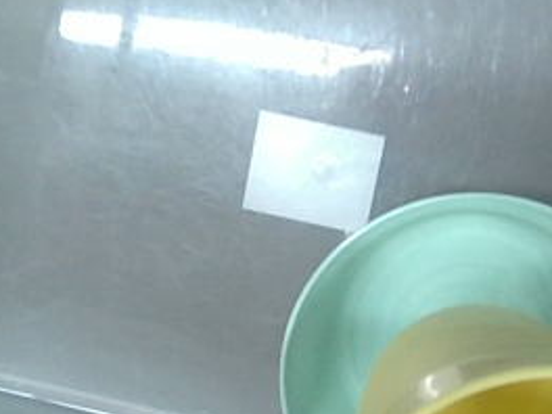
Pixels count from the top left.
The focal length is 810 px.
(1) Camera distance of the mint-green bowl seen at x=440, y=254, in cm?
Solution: 24.5 cm, roughly.
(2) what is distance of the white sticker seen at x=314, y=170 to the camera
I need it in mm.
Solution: 290 mm, roughly.
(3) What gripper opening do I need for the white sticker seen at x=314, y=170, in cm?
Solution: The white sticker seen at x=314, y=170: about 4.5 cm.
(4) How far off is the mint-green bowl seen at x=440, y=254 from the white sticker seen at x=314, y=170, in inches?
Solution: About 2.7 in, straight-line.
